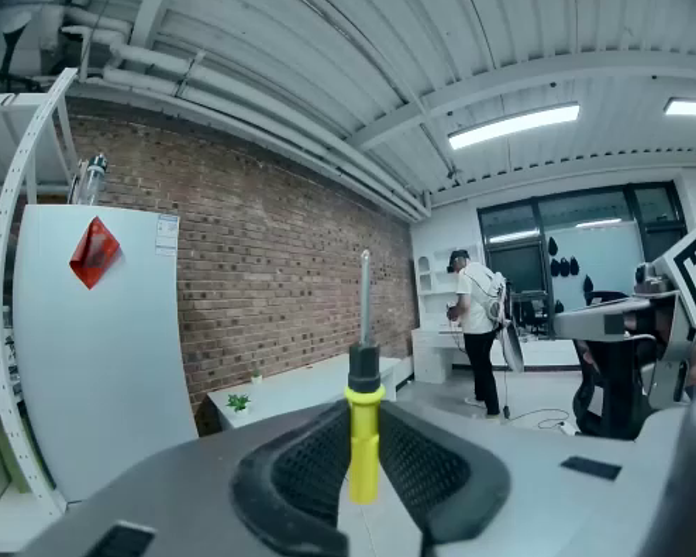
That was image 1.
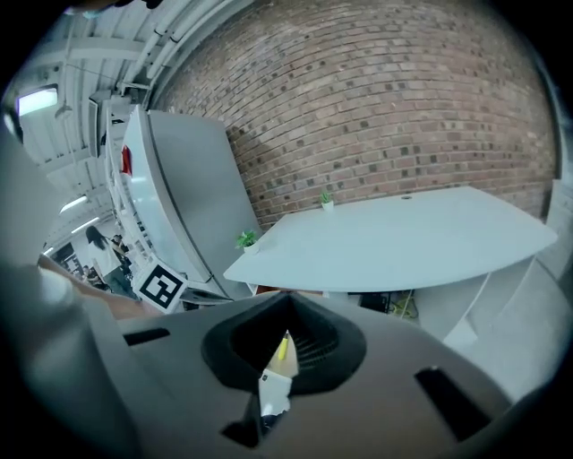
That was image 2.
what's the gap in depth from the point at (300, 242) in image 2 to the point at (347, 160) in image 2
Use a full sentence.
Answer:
The depth of the point at (347, 160) in image 2 exceeds that of the point at (300, 242) in image 2 by 0.15 m.
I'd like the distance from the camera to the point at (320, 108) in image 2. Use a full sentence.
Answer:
As far as I can tell, the point at (320, 108) in image 2 is 0.56 m from the camera.
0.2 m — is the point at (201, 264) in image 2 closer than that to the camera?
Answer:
no
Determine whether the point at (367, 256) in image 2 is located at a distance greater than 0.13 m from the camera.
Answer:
yes
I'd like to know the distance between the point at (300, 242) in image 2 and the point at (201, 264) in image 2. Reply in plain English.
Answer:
Straight-line distance, the point at (300, 242) in image 2 to the point at (201, 264) in image 2: 0.43 m.
